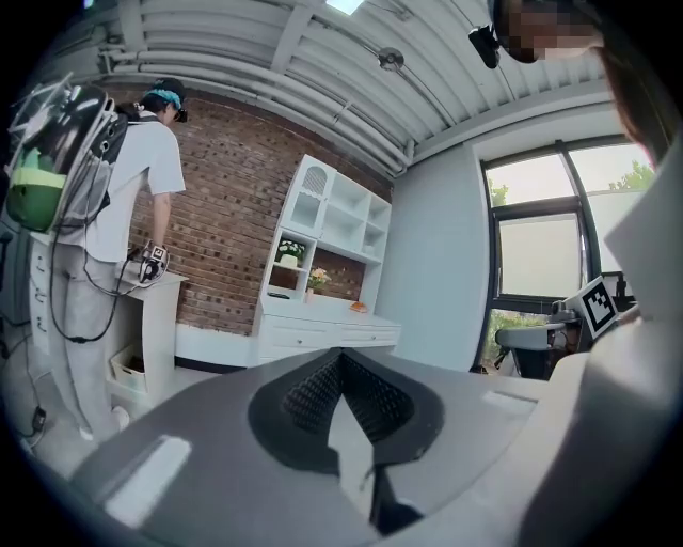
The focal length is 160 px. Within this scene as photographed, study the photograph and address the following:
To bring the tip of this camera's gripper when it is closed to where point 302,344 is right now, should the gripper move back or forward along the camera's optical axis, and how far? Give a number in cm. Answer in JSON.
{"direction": "forward", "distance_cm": 67.8}

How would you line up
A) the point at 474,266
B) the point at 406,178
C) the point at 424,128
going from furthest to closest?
1. the point at 406,178
2. the point at 424,128
3. the point at 474,266

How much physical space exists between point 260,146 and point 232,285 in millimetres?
1286

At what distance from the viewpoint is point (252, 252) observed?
1230mm

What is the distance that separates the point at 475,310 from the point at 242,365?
196.4cm

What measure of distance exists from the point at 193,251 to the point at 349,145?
188.9 cm

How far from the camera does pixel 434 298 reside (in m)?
1.366

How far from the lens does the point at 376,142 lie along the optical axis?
157.7cm

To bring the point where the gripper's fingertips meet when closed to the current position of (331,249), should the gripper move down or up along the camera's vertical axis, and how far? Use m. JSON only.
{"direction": "up", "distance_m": 0.245}

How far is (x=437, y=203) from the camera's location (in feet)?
5.043

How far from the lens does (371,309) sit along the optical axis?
1508 millimetres

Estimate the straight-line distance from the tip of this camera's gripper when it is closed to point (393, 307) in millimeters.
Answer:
1745

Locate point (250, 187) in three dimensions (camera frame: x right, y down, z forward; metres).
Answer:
(-0.783, -0.715, 1.189)

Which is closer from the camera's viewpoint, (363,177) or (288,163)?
(288,163)

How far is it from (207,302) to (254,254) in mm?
543

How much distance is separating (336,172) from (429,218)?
108.2cm

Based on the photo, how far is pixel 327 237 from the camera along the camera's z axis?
59.21 inches

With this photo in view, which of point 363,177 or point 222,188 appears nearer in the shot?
point 222,188

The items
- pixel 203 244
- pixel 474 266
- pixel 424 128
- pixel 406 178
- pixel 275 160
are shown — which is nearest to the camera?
pixel 203 244

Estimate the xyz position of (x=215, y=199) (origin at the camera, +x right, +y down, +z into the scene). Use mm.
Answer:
(-1018, -576, 1043)

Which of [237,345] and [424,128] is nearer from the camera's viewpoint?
[237,345]

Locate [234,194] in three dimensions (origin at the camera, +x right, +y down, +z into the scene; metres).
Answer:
(-0.890, -0.629, 1.124)

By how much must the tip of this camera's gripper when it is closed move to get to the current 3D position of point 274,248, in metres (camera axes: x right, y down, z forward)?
(-0.462, -0.206, 0.935)

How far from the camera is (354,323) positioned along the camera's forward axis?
0.961 m

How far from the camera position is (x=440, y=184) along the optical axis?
1534 millimetres

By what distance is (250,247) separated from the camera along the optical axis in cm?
122.0

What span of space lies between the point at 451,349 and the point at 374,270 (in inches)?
40.07
